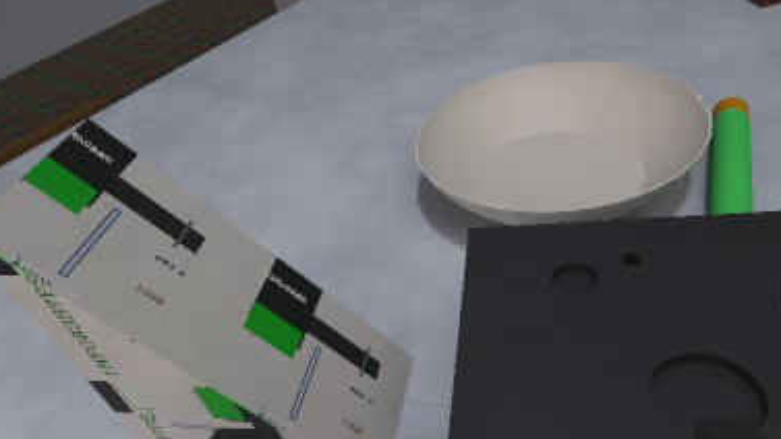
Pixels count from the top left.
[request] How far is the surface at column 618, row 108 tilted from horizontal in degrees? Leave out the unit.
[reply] 46
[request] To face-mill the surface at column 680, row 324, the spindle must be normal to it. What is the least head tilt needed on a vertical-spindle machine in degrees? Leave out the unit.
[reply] 0
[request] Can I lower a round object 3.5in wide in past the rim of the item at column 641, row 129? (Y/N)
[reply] Y
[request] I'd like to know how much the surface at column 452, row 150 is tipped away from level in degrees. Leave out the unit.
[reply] 47
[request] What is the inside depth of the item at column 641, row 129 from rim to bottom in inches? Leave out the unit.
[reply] 1.3
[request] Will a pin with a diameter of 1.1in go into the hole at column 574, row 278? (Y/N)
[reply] N
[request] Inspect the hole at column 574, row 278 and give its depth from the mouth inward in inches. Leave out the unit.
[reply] 0.2
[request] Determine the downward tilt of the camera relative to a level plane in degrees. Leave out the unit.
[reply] 37
